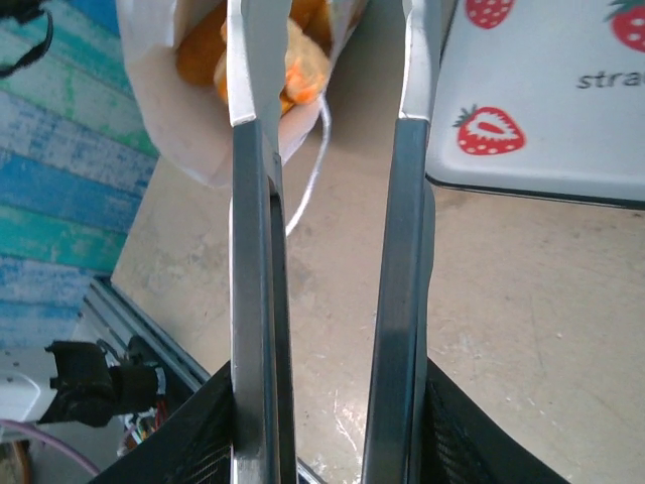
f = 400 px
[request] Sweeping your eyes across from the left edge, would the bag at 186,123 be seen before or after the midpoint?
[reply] Before.
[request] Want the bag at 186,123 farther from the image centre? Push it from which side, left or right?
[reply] Right.
